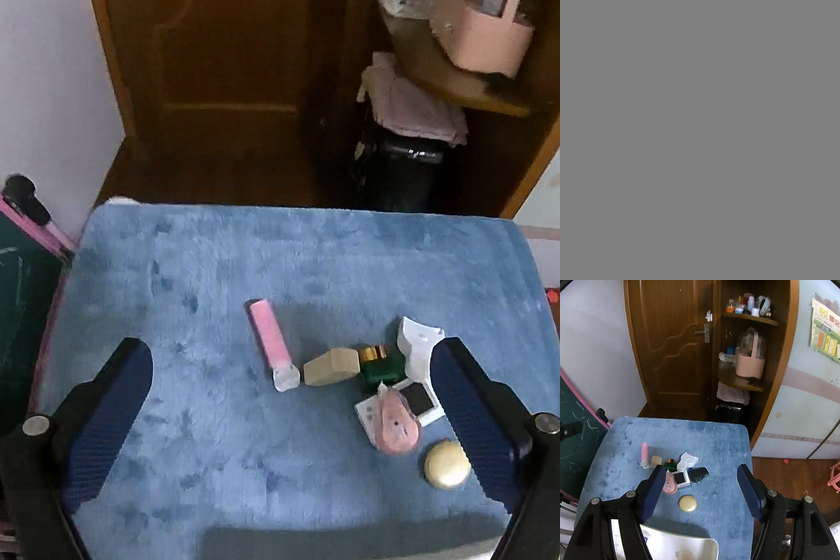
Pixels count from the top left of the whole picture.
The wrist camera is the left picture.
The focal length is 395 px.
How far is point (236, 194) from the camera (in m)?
1.420
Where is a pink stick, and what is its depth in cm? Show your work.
Location: (271, 343)
Endpoints: (257, 300), (290, 389)
Apparent size = √((290 - 257)² + (389 - 300)²) = 95 px
Real size ≈ 10.4 cm
Distance from the camera = focal length × real size / apparent size = 395 × 10.4 / 95 = 43.2 cm
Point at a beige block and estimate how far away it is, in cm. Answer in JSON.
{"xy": [333, 367], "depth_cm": 35.3}
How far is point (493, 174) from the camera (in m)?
0.865
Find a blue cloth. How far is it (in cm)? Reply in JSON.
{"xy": [184, 321], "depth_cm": 43.0}
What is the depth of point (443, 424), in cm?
36.7
